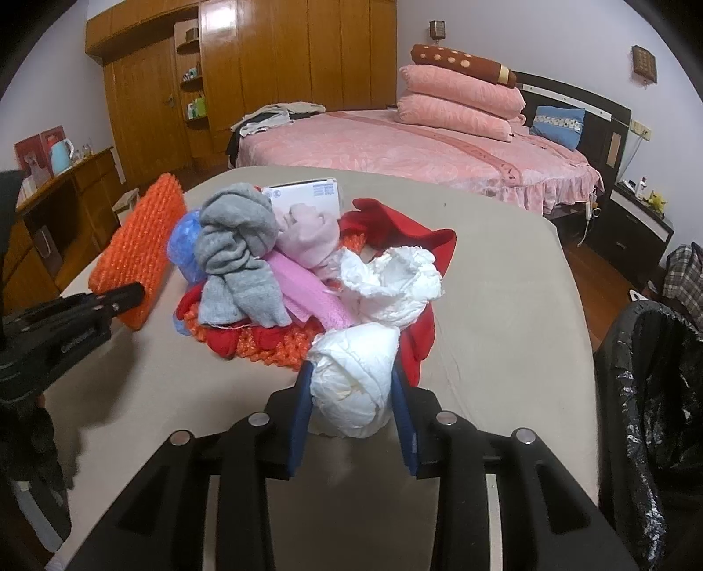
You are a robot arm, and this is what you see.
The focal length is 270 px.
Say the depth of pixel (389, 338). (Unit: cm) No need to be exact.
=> I'd estimate 12 cm.
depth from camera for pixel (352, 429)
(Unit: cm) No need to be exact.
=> Approximately 11 cm.
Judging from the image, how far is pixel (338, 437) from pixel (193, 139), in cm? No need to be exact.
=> My estimate is 341 cm.
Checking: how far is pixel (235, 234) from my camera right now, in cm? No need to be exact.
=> Pixel (235, 234) sits about 13 cm away.
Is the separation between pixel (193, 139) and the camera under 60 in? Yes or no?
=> no
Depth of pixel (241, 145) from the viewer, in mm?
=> I'd estimate 1161 mm.
